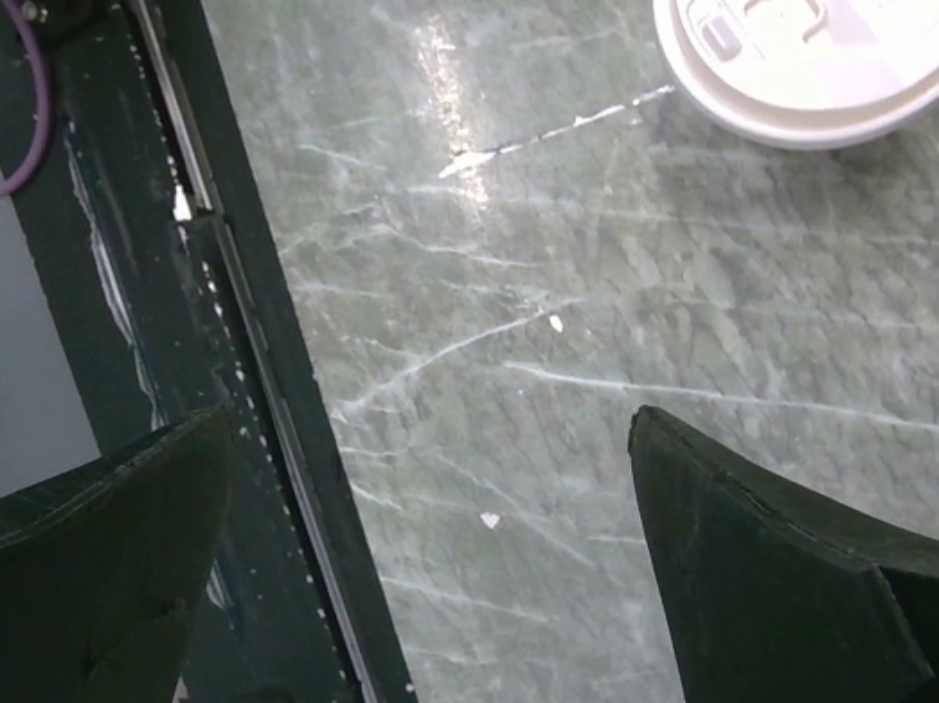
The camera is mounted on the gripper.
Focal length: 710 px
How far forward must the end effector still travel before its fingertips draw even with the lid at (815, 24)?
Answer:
9.7 centimetres from the fingertips.
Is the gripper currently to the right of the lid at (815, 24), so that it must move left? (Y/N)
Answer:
N
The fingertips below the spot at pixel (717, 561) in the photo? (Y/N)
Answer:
N.
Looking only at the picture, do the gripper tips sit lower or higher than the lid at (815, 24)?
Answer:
The gripper tips are lower in the picture.
